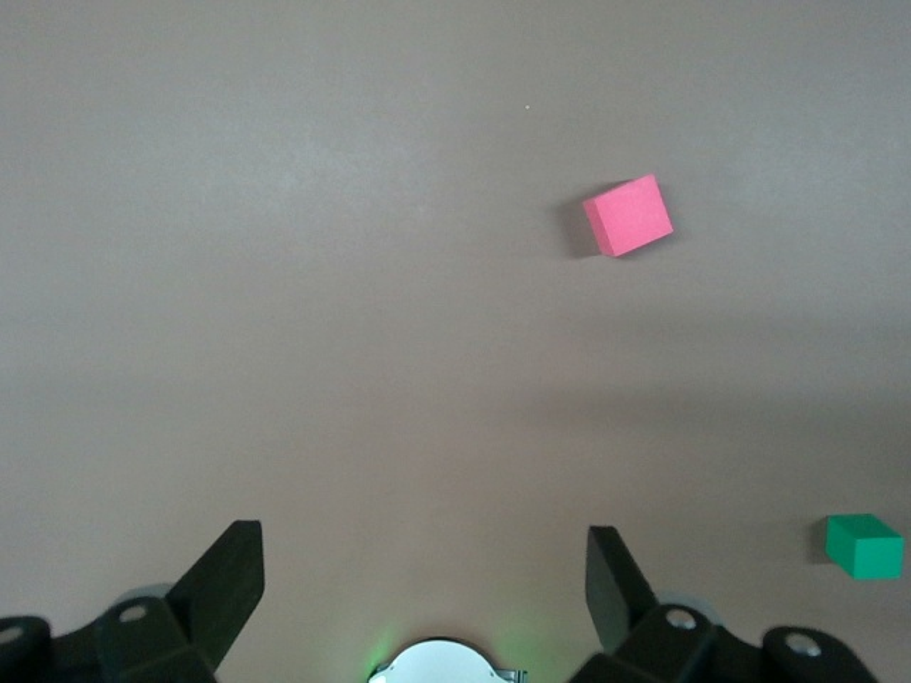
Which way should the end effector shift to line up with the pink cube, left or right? right
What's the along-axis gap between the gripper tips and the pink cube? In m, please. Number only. 0.372
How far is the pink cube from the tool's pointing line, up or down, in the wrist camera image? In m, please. up 0.154
